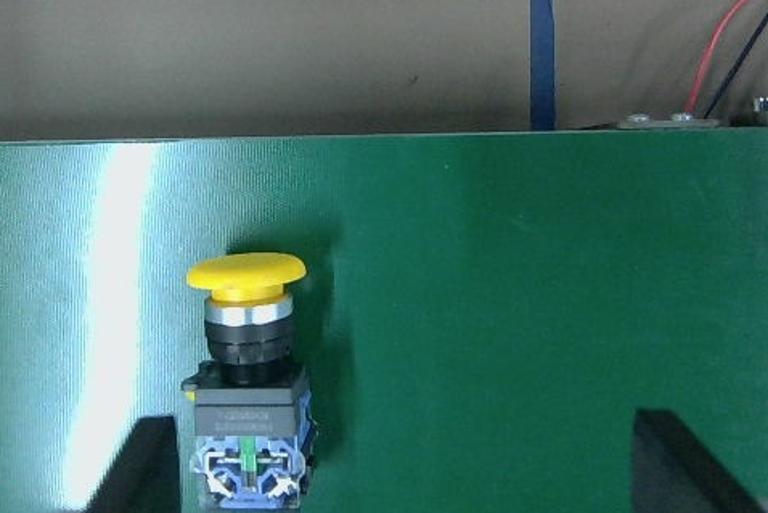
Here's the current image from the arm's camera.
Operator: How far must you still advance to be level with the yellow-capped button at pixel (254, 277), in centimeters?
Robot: Something like 7.6 cm.
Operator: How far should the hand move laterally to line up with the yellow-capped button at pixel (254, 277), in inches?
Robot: About 1.6 in to the left, I think.
